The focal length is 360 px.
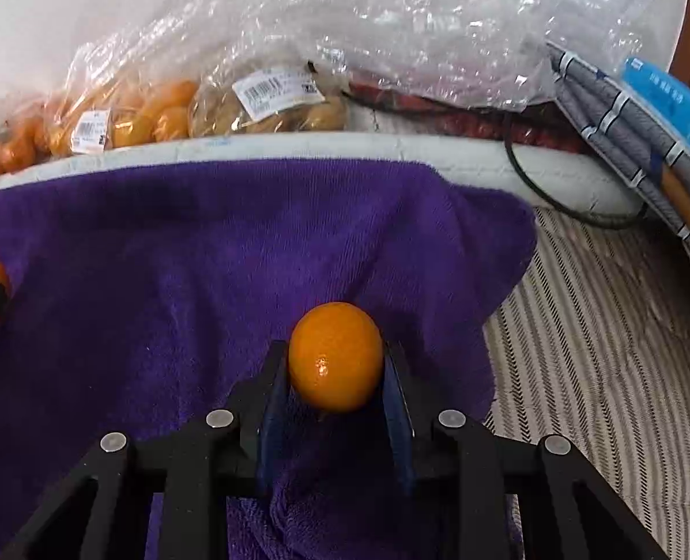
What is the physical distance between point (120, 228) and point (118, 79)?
0.164 m

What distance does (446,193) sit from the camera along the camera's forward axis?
0.146 metres

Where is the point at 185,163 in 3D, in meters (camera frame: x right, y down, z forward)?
(-0.081, -0.059, 0.161)

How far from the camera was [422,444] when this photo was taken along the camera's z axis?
0.239 ft

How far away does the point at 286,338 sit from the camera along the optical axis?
13.7cm

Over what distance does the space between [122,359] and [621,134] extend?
0.927ft

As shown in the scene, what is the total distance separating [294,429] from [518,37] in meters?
0.252

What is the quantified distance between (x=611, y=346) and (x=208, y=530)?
184mm

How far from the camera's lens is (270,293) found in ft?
0.492

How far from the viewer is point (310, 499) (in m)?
0.104

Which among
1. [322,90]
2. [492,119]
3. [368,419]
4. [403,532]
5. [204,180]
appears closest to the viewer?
[403,532]

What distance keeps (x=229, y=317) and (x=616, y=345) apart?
18.9 cm

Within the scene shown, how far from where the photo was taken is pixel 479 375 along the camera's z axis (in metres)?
0.101

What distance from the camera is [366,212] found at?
0.150m

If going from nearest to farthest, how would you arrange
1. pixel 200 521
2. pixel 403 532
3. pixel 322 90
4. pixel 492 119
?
pixel 200 521, pixel 403 532, pixel 492 119, pixel 322 90

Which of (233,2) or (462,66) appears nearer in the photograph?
(462,66)

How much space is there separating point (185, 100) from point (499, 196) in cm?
22.4

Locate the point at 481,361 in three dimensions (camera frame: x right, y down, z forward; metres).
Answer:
(0.043, 0.026, 0.104)

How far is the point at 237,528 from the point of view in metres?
0.096

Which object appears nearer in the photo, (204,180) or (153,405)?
(153,405)

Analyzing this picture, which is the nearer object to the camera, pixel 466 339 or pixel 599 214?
pixel 466 339

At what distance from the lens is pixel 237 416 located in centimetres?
7.9

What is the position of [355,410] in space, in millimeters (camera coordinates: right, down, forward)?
(3, 42, 108)
